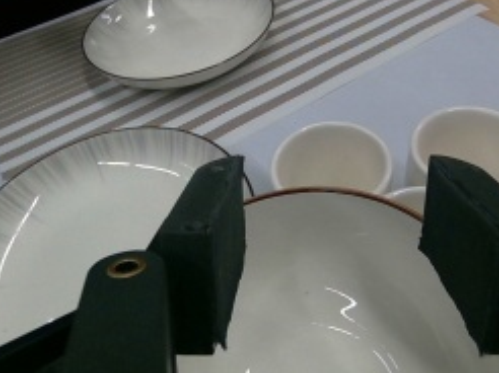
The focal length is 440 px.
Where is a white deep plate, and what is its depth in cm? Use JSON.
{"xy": [179, 29], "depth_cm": 45.5}
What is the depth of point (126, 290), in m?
0.06
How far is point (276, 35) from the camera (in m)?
0.44
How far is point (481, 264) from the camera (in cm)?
7.4
